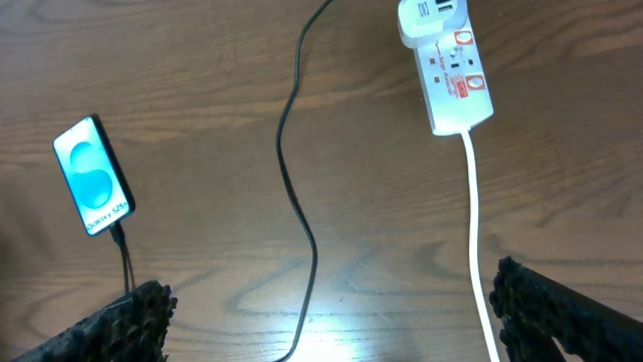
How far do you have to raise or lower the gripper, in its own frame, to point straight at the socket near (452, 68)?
3.3 cm up
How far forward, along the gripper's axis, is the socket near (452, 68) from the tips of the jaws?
About 30.6 cm
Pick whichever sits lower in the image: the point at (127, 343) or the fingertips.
The point at (127, 343)
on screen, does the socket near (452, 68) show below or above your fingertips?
Above
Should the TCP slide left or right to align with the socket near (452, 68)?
Right
